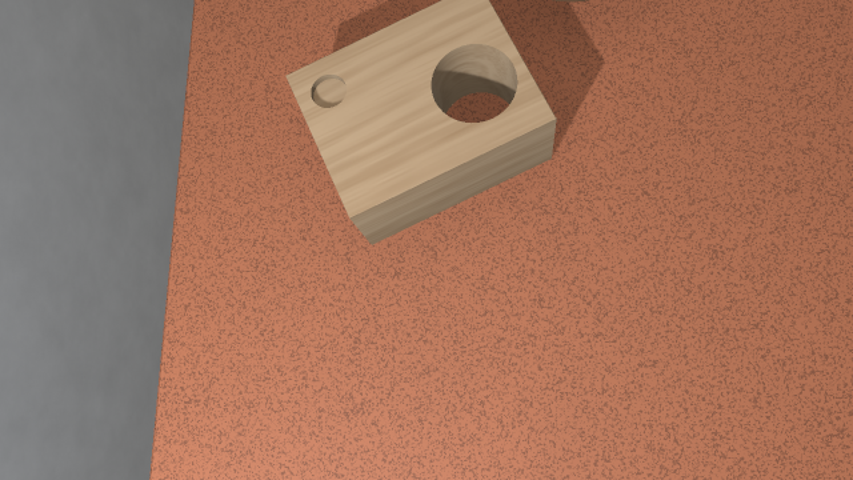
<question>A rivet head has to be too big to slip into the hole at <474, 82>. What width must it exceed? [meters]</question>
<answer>0.05</answer>
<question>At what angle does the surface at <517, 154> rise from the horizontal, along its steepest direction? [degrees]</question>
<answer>90</answer>
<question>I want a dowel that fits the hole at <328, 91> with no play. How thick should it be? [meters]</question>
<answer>0.02</answer>
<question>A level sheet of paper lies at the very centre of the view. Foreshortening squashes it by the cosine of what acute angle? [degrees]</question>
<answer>16</answer>
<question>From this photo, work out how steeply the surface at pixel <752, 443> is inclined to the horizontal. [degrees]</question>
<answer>0</answer>
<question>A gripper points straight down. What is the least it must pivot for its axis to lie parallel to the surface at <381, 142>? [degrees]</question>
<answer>90</answer>
